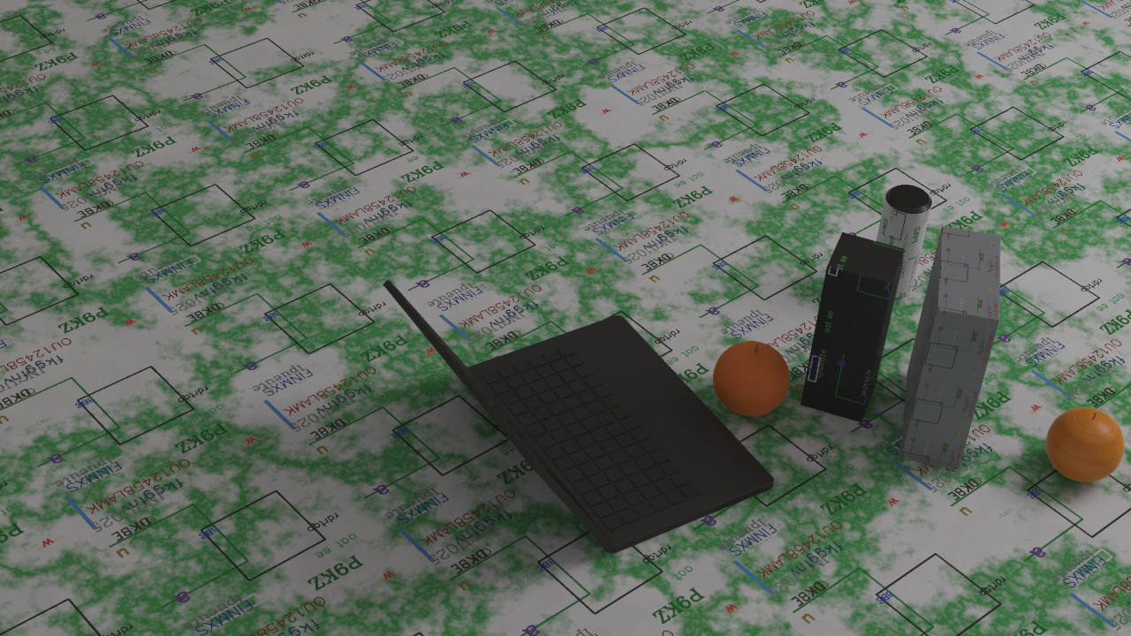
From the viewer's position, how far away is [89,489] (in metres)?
1.97

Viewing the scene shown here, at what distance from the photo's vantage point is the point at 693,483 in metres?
2.01

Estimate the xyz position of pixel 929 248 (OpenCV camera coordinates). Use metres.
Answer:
(0.444, -0.084, 2.365)

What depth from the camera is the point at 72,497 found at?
1958 mm

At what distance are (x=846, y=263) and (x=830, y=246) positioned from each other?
34.6 centimetres

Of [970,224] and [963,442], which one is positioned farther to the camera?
[970,224]

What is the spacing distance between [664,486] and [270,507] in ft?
1.32

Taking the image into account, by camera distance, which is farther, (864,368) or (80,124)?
(80,124)

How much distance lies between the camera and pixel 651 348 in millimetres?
2172

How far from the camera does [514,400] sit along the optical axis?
2.09 metres

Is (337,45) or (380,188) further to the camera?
(337,45)

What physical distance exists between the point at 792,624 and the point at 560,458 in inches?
12.01

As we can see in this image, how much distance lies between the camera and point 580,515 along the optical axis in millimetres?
1875

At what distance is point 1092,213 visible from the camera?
8.013 feet

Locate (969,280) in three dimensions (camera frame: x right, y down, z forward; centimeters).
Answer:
(41.2, -3.8, 198.2)

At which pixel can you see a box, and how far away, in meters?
(852, 326), 2.042 meters

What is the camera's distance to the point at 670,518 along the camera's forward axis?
197.2 cm

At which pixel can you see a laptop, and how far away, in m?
[610,429], 2.065 m

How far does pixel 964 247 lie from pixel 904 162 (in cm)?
49.5
